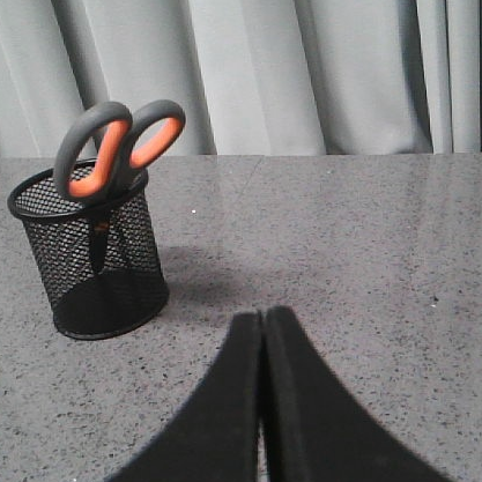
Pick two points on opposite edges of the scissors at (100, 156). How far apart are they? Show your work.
Actual size ≈ 7.2 cm
Edge pixels: (62, 197), (152, 102)
Size in pixels = √((152 − 62)² + (197 − 102)²) = 131 px
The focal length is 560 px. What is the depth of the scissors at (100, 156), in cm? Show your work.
Distance from the camera = focal length × actual size ÷ size in pixels = 560 × 7.2 ÷ 131 = 30.8 cm
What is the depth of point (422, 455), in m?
0.273
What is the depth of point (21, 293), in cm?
44.0
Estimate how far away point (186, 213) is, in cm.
53.4
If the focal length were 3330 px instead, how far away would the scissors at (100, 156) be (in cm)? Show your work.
Distance from the camera = focal length × actual size ÷ size in pixels = 3330 × 7.2 ÷ 131 = 183.0 cm
